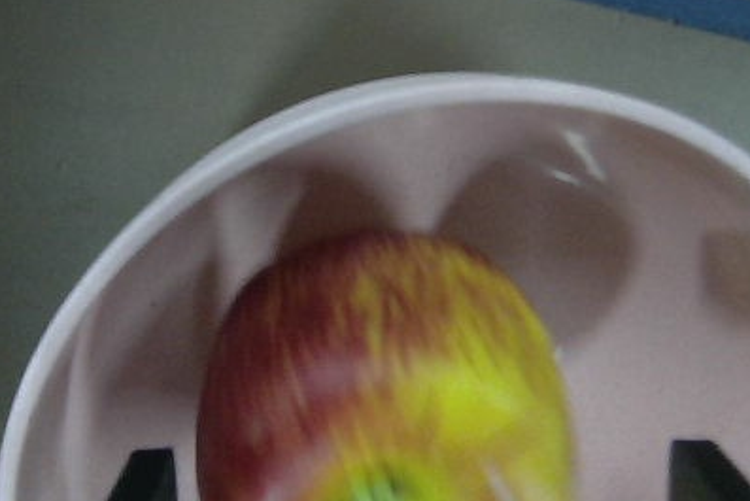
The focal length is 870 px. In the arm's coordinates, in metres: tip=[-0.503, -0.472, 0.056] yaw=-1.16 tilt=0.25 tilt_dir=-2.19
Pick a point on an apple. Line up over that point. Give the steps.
Apple: at (388, 452)
Where the gripper would land: (416, 471)
Gap right in the image ≈ -0.007 m
Gap up in the image ≈ 0.012 m
Image right, in the arm's axes = (cos(yaw), sin(yaw)) = (cos(-1.16), sin(-1.16)) = (0.399, -0.917)
Image up, in the arm's axes = (-sin(yaw), cos(yaw)) = (0.917, 0.399)
Move = gap right · image right + gap up · image up = -0.007 · (0.399, -0.917) + 0.012 · (0.917, 0.399) = (0.008, 0.011) m
Target = tip + move = (-0.503, -0.472) + (0.008, 0.011) = (-0.495, -0.461) m
Length of the move = √(0.008² + 0.011²) = 0.014 m
Lined up to begin with (within 0.02 m)? 0.014 < 0.02, so yes
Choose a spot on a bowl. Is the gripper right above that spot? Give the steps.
Bowl: at (694, 297)
Where the gripper would land: (416, 471)
Gap right in the image ≈ 0.066 m
Gap up in the image ≈ 0.017 m
Image right, in the arm's axes = (cos(yaw), sin(yaw)) = (cos(-1.16), sin(-1.16)) = (0.399, -0.917)
Image up, in the arm's axes = (-sin(yaw), cos(yaw)) = (0.917, 0.399)
Move = gap right · image right + gap up · image up = 0.066 · (0.399, -0.917) + 0.017 · (0.917, 0.399) = (0.042, -0.054) m
Target = tip + move = (-0.503, -0.472) + (0.042, -0.054) = (-0.461, -0.526) m
Length of the move = √(0.042² + (-0.054)²) = 0.068 m
Lined up (within 0.02 m)? 0.068 ≥ 0.02, so no
